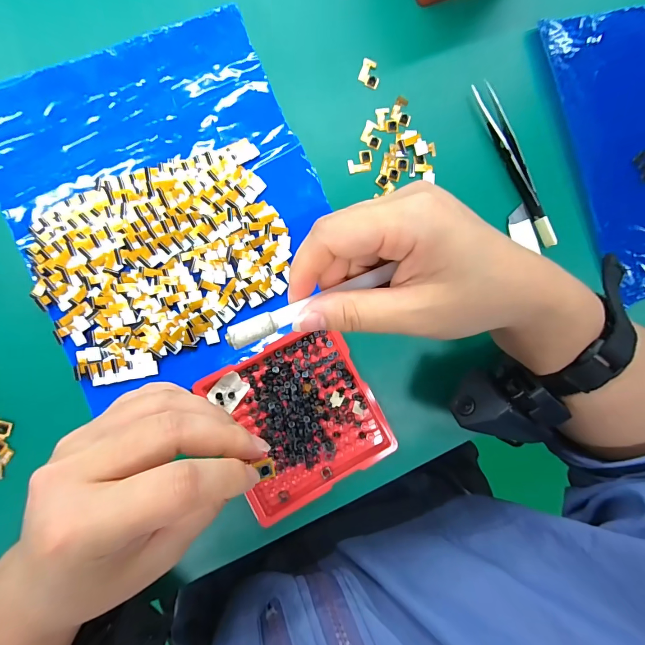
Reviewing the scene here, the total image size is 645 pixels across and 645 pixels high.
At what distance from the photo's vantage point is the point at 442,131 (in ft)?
0.840

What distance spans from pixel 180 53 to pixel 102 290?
169 mm

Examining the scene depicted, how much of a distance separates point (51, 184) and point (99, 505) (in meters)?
0.216

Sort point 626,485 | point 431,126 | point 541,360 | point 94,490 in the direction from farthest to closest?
point 431,126 → point 626,485 → point 541,360 → point 94,490

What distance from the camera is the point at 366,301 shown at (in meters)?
0.151

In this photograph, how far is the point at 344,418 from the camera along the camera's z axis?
0.236 meters

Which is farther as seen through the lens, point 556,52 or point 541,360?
point 556,52

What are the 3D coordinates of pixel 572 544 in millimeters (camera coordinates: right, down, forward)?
(147, 130, 207)

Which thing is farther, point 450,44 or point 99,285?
point 450,44

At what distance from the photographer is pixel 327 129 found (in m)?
0.249

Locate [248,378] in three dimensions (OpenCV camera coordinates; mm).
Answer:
(-49, 37, 232)

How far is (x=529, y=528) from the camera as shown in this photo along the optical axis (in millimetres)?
234

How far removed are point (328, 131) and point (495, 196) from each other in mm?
131

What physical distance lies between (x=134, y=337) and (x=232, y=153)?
0.138 m

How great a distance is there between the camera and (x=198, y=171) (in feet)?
0.777

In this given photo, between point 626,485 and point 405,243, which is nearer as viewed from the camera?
point 405,243

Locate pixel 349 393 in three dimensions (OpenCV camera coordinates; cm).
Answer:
(1.8, 4.8, 23.7)

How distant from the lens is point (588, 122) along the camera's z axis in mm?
264

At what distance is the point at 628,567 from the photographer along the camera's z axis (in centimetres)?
17.8

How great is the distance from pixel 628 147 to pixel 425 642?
36.6 cm

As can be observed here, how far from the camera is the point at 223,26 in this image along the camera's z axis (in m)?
0.243

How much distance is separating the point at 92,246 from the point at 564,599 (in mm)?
342

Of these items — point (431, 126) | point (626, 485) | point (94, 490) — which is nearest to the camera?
point (94, 490)
